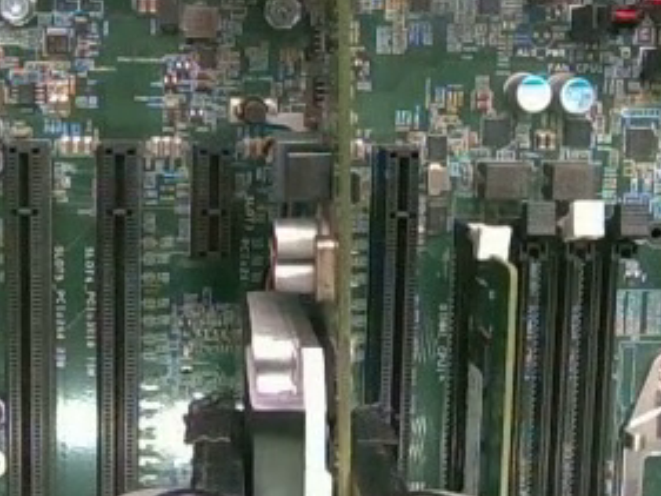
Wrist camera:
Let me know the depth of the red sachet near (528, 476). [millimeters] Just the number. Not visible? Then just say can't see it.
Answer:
can't see it
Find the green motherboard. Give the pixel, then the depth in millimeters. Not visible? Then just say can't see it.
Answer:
(78, 29), 196 millimetres
